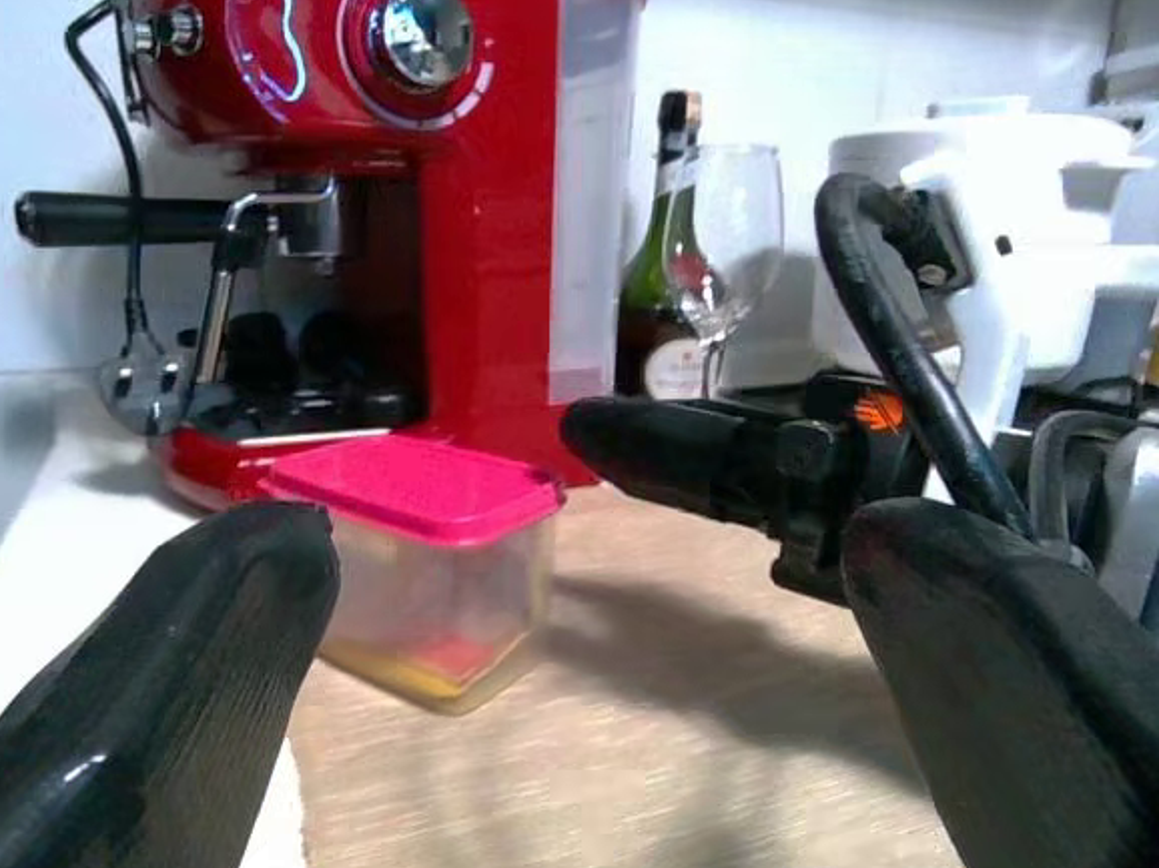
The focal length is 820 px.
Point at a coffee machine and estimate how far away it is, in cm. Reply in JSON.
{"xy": [430, 117], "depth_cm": 38.7}
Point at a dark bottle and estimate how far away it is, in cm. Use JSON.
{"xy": [658, 349], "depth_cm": 59.3}
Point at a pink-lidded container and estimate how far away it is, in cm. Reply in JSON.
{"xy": [444, 528], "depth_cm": 24.5}
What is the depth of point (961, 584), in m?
0.08
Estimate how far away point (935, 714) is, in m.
0.08
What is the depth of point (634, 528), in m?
0.41
